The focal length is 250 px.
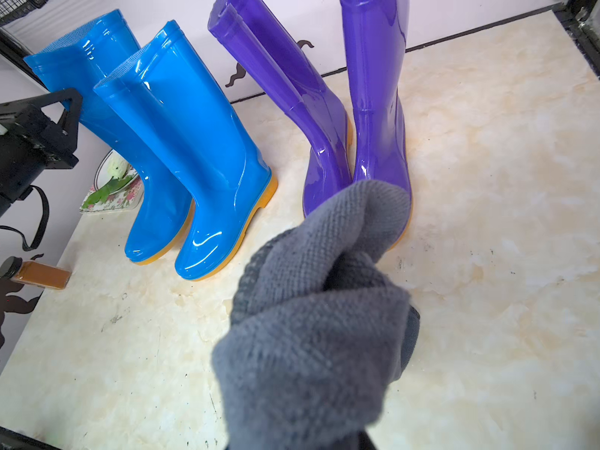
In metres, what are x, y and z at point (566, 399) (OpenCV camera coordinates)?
(0.256, 0.156, 0.245)

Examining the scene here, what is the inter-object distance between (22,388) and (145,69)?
62.9 centimetres

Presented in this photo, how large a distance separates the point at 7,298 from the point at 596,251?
1092 mm

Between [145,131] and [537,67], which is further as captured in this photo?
[537,67]

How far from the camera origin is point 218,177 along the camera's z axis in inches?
15.75

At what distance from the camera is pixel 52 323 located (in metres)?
0.558

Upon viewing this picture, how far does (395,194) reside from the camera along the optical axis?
9.6 cm

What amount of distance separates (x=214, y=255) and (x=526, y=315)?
1.396 ft

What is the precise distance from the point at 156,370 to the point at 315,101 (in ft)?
1.572

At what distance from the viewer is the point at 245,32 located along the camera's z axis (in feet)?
0.874

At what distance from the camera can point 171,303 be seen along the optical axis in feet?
1.524

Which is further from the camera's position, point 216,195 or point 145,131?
point 216,195

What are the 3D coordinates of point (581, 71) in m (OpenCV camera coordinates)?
(0.428, -0.217, 0.373)

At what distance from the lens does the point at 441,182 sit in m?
0.379

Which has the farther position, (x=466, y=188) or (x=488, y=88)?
(x=488, y=88)

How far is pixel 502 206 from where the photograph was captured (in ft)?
1.099

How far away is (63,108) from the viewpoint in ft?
1.127

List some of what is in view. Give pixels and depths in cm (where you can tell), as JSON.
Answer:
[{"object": "small brown bottle", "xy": [40, 274], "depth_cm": 55.4}, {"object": "dark grey cloth", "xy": [312, 330]}]
